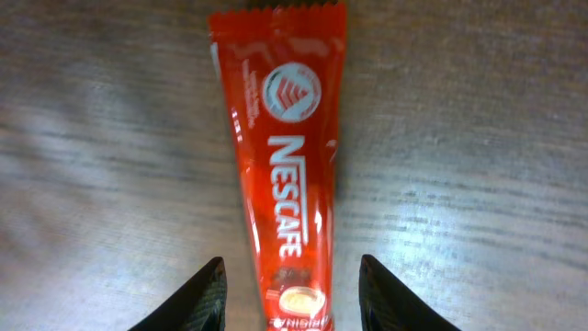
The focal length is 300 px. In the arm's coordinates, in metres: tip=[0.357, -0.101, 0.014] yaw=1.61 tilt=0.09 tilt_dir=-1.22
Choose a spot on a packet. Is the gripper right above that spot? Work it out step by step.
Packet: pixel (278, 46)
Spot straight below the gripper: (294, 254)
Offset right in the picture ≈ -0.005 m
Offset up in the picture ≈ 0.066 m
Picture right, in the arm's axes = (cos(yaw), sin(yaw)) = (cos(1.61), sin(1.61)) = (-0.039, 0.999)
Picture up, in the arm's axes = (-sin(yaw), cos(yaw)) = (-0.999, -0.039)
Move = offset right × picture right + offset up × picture up = -0.005 × (-0.039, 0.999) + 0.066 × (-0.999, -0.039) = (-0.066, -0.008) m
New position = tip + move = (0.357, -0.101) + (-0.066, -0.008) = (0.291, -0.109) m
Length of the move = √((-0.066)² + (-0.008)²) = 0.066 m
Lined up (within 0.02 m)? 0.066 ≥ 0.02, so no
